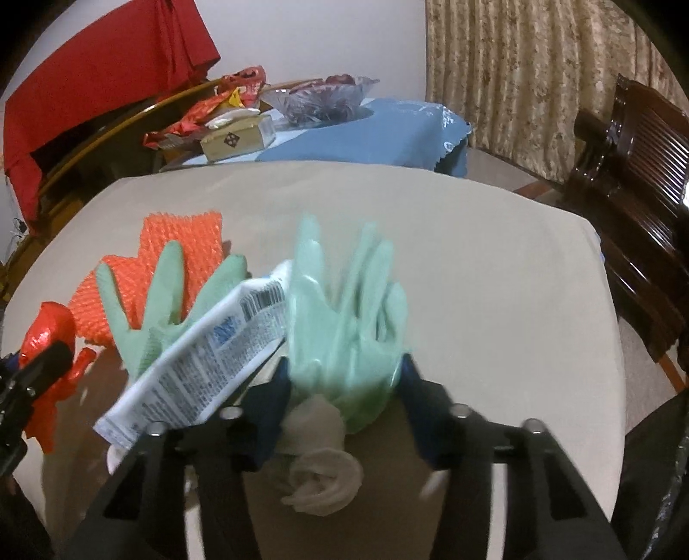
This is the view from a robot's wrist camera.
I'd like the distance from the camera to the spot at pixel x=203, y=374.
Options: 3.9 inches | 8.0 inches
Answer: 3.9 inches
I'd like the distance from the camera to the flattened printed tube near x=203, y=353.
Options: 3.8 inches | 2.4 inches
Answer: 3.8 inches
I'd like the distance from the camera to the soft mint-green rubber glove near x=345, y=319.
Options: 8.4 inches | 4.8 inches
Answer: 4.8 inches
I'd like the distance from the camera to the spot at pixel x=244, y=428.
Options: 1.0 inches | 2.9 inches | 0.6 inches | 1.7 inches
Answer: 2.9 inches
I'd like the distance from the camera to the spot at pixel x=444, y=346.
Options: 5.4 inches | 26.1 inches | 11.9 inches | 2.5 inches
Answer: 5.4 inches
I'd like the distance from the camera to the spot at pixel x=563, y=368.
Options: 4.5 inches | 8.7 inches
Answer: 4.5 inches
